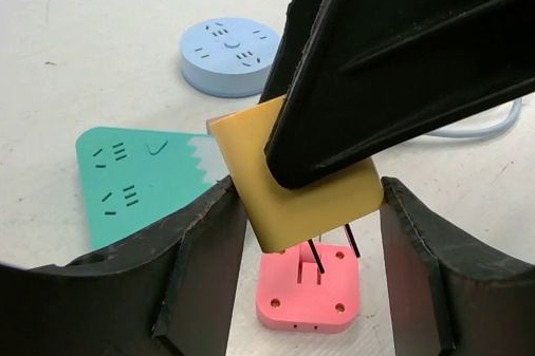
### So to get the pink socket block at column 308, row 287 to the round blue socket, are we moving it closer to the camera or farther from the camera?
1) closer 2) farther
2) farther

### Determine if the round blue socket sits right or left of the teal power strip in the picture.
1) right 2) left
1) right

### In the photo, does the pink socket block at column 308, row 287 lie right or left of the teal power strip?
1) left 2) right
2) right

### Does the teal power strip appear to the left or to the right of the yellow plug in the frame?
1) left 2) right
1) left

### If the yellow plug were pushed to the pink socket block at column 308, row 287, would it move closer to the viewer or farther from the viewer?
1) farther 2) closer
1) farther

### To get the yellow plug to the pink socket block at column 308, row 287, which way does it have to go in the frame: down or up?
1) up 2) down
2) down

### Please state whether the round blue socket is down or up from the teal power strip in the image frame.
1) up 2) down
1) up

